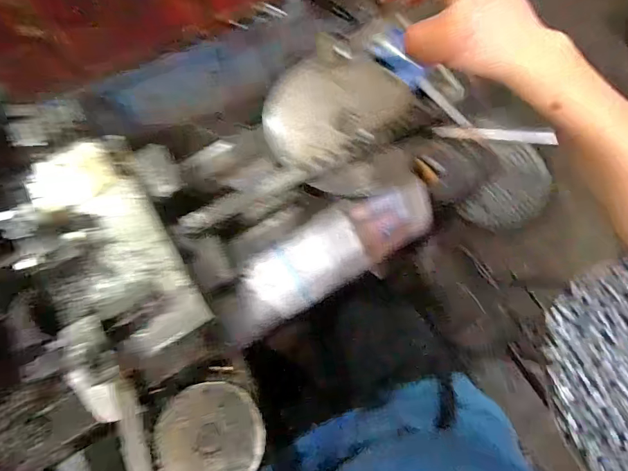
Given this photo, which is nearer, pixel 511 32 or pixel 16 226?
pixel 511 32

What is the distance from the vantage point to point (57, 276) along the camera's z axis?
40.0 centimetres

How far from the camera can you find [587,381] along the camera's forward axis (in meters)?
0.58

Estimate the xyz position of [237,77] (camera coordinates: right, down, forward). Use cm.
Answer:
(-11.1, -22.9, 59.6)

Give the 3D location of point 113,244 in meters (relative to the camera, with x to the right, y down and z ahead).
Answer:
(-0.203, 0.009, 0.417)

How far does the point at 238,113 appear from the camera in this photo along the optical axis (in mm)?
615

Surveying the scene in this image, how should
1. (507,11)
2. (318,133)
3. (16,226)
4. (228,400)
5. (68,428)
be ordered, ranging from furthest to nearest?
(68,428) > (318,133) > (228,400) > (16,226) > (507,11)

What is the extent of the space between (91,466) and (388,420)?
17.24 inches

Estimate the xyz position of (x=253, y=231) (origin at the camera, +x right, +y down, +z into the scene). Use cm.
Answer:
(-7.4, -0.5, 50.8)

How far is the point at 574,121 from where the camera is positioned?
0.944 ft

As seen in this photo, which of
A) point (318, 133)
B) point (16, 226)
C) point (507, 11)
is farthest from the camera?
point (318, 133)

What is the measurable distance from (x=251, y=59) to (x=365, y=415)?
1.726 feet

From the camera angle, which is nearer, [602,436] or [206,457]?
[206,457]

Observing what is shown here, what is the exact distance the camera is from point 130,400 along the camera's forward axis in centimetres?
39.6

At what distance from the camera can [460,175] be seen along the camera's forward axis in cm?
65.1

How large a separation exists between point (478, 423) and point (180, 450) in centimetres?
36.5

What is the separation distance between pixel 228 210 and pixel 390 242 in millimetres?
257

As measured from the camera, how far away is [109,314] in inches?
14.94

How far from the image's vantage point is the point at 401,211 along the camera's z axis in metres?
0.60

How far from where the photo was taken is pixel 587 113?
28.2 cm

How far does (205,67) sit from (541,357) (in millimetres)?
645

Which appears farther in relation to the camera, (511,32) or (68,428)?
(68,428)

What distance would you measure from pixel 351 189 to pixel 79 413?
0.50m
